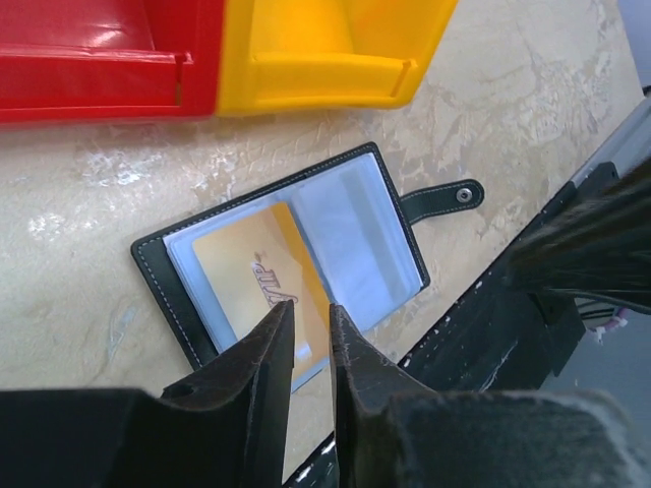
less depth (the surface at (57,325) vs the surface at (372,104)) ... The surface at (57,325).
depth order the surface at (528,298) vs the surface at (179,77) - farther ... The surface at (528,298).
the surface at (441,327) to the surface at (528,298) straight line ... 10.3 cm.
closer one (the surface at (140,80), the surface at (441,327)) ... The surface at (140,80).
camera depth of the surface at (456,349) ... 28.3 cm.
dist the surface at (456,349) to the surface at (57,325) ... 24.0 cm.
